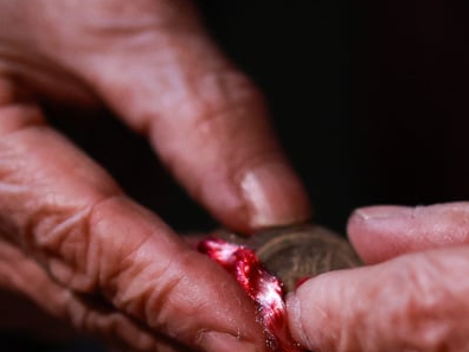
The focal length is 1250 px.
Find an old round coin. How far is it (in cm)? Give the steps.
Position in the image: (297, 250)
Endpoints: (214, 234), (360, 258)
Apparent span = √((360 − 214)² + (258 − 234)²) = 148 px
Actual span ≈ 2.5 cm
Depth = focal length × actual span / apparent span = 1250 × 2.5 / 148 = 21.1 cm
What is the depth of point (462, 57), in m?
0.30
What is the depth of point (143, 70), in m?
0.23
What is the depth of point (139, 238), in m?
0.20
